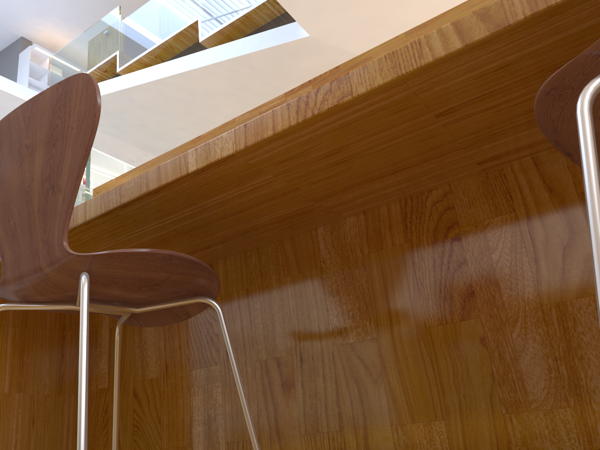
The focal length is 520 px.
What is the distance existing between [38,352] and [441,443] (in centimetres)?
119

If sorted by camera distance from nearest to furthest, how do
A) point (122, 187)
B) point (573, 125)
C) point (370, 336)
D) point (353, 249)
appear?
point (573, 125) → point (122, 187) → point (370, 336) → point (353, 249)

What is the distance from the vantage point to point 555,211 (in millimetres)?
1021

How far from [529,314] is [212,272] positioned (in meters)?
0.61

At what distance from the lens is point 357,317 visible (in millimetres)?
1207

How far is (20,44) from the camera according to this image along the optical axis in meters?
9.46

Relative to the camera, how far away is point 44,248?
85cm

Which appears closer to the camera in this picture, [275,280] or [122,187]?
[122,187]

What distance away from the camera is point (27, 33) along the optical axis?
9.44 metres

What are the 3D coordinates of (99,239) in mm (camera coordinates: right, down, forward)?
(-475, 34, 1229)

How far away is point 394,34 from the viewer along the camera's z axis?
5.09 metres

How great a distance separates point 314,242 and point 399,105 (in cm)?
56

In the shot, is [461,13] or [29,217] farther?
[461,13]

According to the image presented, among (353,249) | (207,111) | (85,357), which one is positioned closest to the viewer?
(85,357)

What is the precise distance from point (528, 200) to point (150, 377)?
114cm

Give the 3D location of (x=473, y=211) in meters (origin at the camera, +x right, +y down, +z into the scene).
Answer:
(0.37, -0.03, 1.11)

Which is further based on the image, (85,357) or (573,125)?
(85,357)

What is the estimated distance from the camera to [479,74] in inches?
30.5

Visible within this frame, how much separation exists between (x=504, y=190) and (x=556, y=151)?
124mm

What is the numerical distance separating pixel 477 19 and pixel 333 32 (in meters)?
4.62

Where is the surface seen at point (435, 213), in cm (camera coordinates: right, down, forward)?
(30, -3, 116)

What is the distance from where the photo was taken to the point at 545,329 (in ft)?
3.22

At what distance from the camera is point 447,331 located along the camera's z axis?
3.55 feet
